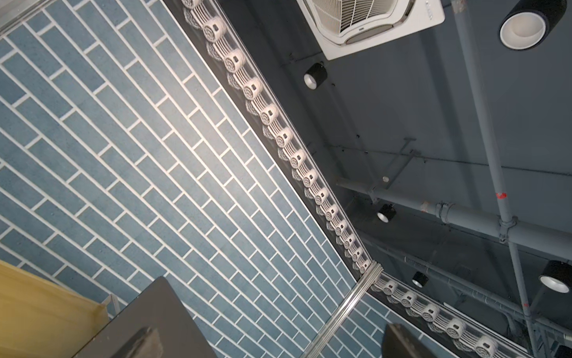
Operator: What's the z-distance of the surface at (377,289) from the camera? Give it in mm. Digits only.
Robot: 1046
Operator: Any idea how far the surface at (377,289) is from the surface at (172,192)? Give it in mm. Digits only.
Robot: 839
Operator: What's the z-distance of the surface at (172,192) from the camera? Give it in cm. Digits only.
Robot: 63.9
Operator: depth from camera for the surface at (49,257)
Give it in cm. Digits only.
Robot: 53.1
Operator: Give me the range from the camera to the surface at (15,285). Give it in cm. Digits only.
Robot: 36.0
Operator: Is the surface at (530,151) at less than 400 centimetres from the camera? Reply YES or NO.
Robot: YES
